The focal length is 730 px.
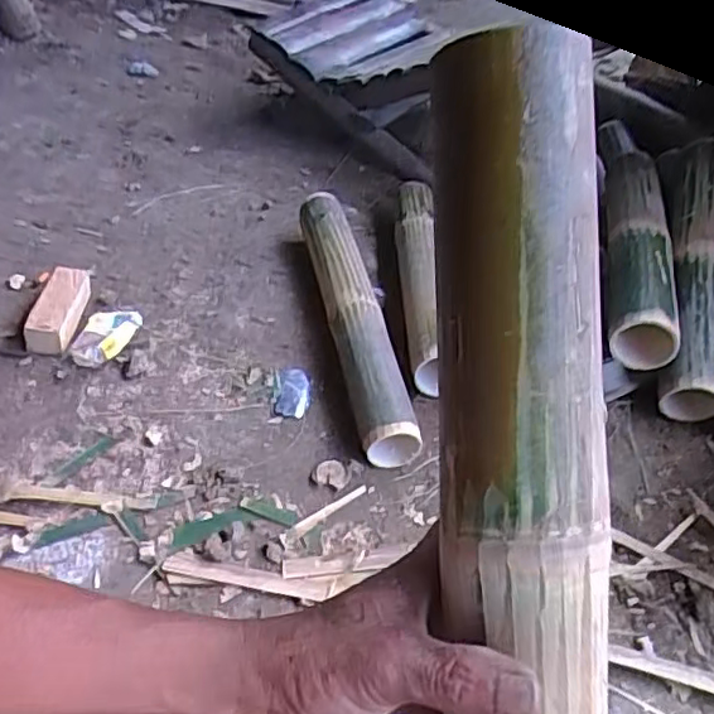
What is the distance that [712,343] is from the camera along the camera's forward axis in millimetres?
931

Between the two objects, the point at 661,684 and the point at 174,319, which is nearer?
the point at 661,684

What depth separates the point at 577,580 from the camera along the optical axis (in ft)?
0.928

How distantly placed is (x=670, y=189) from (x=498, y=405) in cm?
101.7

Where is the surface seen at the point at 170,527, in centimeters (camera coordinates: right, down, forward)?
(-19.1, 17.5, 75.3)

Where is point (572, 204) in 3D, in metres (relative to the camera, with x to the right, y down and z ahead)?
(0.085, -0.060, 0.290)

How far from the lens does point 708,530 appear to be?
0.791m

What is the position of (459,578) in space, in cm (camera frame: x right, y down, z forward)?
(4.1, 8.8, 29.2)

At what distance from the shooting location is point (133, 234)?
125.3 cm

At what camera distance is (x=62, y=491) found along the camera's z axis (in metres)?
0.767

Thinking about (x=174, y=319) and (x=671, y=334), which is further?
(x=174, y=319)

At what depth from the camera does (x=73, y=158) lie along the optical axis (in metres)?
1.432

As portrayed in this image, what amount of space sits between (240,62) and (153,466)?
2.016 m

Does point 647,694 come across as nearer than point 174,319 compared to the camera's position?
Yes

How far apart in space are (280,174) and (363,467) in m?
0.993

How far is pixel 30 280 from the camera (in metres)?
1.057

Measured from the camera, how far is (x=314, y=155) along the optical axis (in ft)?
5.379

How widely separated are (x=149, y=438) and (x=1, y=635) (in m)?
0.571

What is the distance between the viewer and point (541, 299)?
28.7 cm

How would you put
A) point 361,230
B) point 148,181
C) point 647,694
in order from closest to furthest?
point 647,694, point 361,230, point 148,181

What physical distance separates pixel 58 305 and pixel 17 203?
0.401 metres

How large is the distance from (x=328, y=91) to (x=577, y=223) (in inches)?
58.84

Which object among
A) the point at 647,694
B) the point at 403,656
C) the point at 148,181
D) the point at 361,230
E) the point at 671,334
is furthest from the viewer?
the point at 148,181
